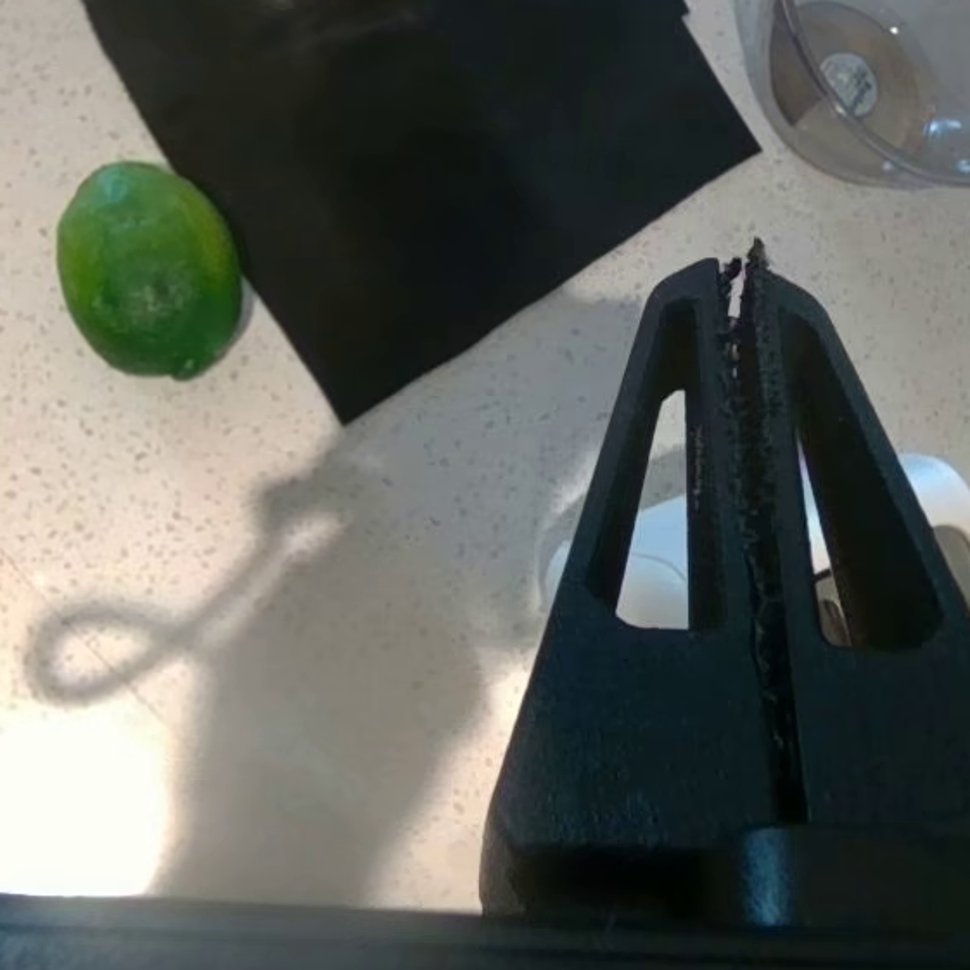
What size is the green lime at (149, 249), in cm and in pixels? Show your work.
Real size ≈ 7.6 cm
Endpoints: (149, 165), (149, 374)
Size in pixels = 374 − 165 = 209 px
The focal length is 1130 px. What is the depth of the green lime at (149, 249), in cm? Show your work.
Distance from the camera = focal length × real size ÷ size in pixels = 1130 × 7.6 ÷ 209 = 41.1 cm
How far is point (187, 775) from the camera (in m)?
0.41
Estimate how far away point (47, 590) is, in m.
0.40
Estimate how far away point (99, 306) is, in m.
0.39
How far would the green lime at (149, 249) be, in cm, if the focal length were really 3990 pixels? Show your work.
Distance from the camera = focal length × real size ÷ size in pixels = 3990 × 7.6 ÷ 209 = 145.1 cm
